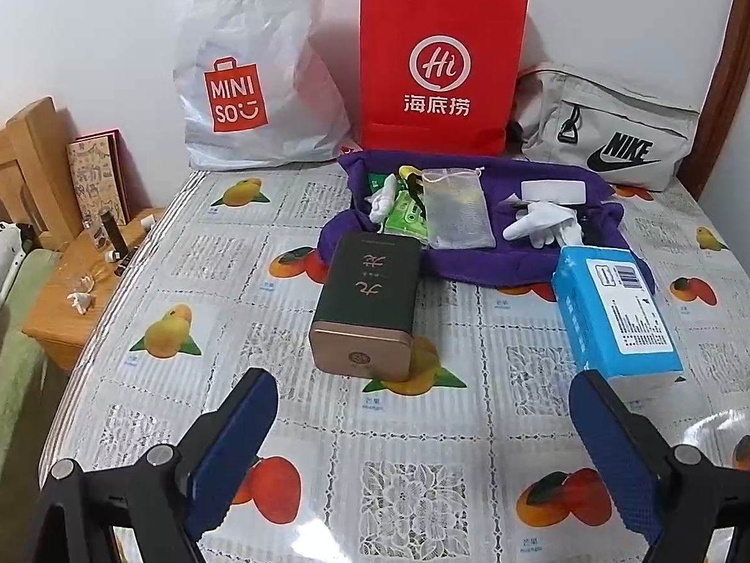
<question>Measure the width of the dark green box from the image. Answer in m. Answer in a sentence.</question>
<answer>Measured across, the dark green box comes to 0.078m.</answer>
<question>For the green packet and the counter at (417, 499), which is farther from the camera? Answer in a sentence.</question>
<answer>Of the two, the green packet and the counter, the farther is the green packet.</answer>
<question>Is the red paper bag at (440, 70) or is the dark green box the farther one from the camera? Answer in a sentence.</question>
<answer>Between the red paper bag at (440, 70) and the dark green box, the greater distance from the camera belongs to the red paper bag.</answer>
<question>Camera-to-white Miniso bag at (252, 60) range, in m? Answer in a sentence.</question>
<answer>Seen from the camera, the white Miniso bag at (252, 60) lies at a depth of 0.402m.</answer>
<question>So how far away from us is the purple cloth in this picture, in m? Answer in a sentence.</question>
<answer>Measured from the camera, the purple cloth is 0.391m away.</answer>
